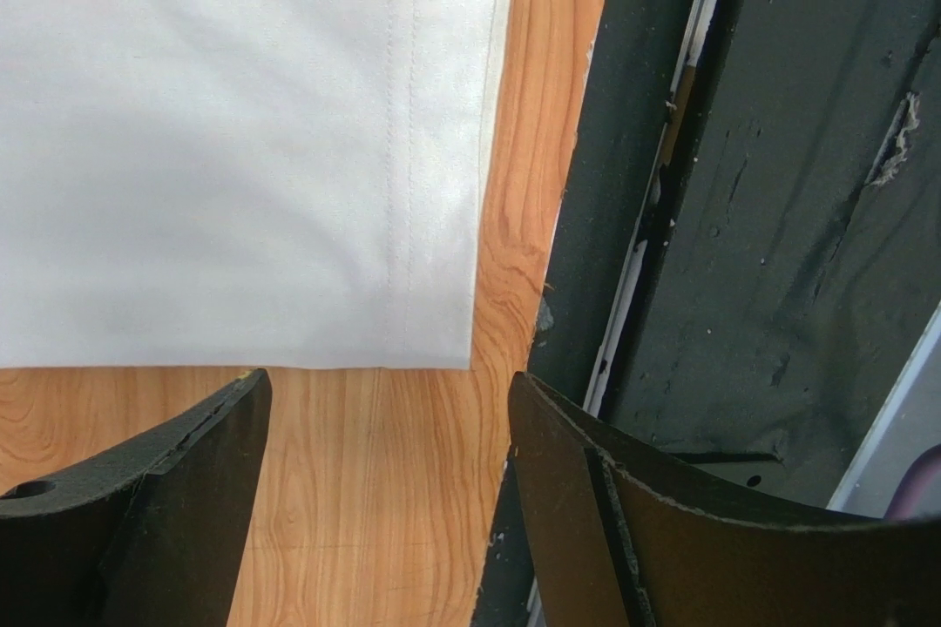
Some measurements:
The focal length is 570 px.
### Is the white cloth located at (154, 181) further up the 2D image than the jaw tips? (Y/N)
Y.

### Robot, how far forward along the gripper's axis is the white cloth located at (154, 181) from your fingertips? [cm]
About 4.3 cm.

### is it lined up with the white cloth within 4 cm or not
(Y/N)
N.

